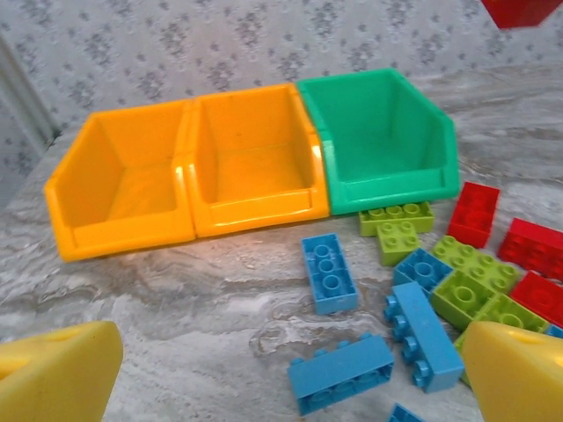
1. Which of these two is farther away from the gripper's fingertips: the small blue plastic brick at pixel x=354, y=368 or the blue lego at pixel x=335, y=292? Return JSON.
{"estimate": "blue lego"}
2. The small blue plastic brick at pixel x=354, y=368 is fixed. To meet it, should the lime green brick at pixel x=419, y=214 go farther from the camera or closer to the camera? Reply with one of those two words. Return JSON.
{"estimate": "closer"}
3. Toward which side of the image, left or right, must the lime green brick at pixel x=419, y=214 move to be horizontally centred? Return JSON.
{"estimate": "left"}
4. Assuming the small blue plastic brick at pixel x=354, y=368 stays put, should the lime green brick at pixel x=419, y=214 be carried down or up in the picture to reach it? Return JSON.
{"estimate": "down"}
